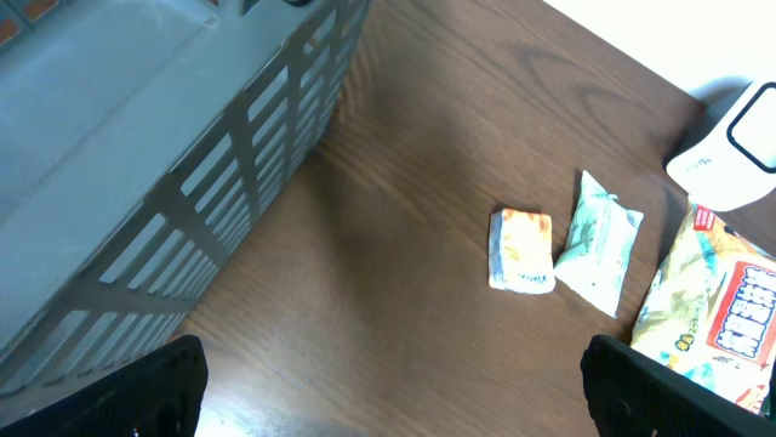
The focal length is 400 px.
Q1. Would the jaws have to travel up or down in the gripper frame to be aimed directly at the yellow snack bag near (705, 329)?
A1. down

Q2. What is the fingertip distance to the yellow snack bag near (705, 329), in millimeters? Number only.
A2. 383

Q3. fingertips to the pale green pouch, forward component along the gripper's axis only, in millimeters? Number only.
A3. 236

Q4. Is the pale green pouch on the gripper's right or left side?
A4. right

